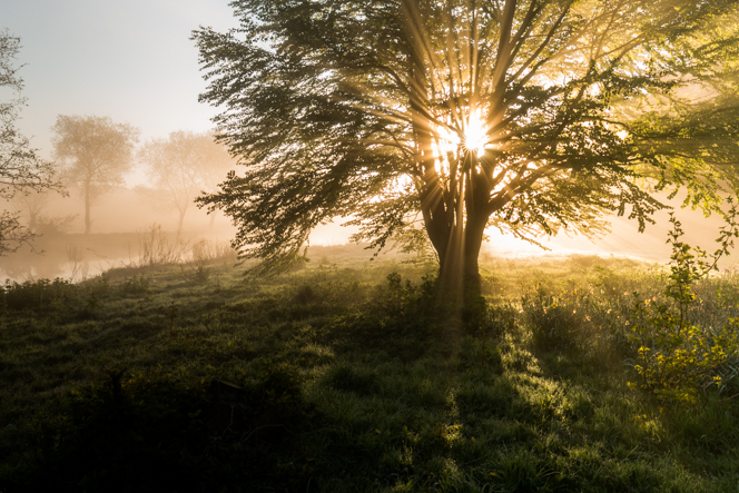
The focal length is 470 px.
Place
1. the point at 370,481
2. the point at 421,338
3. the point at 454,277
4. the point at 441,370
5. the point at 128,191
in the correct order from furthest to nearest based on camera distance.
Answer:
the point at 128,191
the point at 454,277
the point at 421,338
the point at 441,370
the point at 370,481

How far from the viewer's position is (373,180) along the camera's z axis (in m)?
10.6

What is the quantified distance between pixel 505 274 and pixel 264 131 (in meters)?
9.31

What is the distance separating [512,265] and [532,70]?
979 centimetres

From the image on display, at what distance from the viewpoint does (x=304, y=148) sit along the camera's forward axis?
34.6 feet

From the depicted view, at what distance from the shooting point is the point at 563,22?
9268 mm

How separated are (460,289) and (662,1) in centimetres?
758

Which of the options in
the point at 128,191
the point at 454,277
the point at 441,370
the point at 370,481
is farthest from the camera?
the point at 128,191

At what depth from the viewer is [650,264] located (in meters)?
17.0

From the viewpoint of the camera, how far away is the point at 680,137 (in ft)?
24.7

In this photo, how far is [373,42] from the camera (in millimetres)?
9605

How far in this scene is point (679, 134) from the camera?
752cm

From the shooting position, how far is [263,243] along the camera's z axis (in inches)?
405

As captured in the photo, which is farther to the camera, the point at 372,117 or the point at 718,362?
the point at 372,117

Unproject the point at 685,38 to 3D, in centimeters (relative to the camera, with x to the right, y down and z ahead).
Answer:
(655, -429, 820)

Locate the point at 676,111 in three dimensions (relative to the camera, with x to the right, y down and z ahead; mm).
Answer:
(6276, -2717, 8328)

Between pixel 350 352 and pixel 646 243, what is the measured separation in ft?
112

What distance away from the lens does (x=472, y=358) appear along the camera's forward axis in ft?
26.0

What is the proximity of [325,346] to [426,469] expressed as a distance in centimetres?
433

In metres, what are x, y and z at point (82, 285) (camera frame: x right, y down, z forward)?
(-8.77, 0.97, 17.23)

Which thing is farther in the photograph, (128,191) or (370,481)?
(128,191)

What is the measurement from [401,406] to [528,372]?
7.18ft

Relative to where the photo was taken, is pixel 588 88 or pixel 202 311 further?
pixel 202 311
